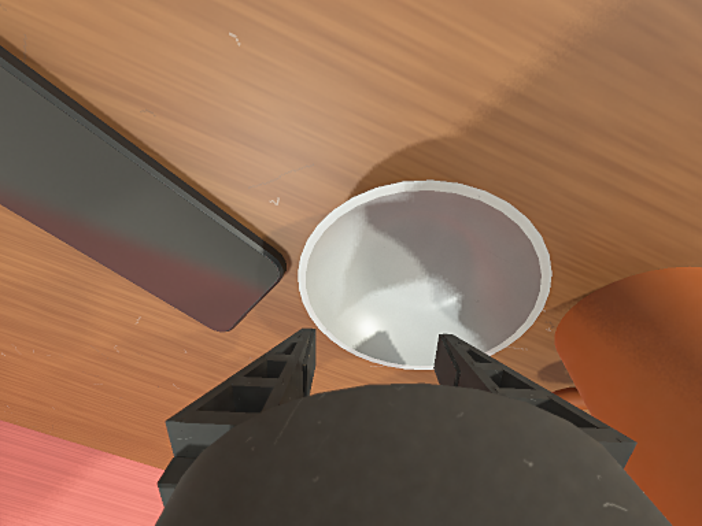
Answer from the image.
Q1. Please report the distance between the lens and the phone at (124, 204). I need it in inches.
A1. 4.9

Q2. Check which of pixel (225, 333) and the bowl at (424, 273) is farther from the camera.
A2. pixel (225, 333)

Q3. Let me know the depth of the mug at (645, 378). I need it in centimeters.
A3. 9.5

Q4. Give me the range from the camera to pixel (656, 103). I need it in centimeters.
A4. 8.4

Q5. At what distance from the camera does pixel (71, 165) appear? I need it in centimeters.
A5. 11.7

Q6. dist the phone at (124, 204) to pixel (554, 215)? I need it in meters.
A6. 0.180

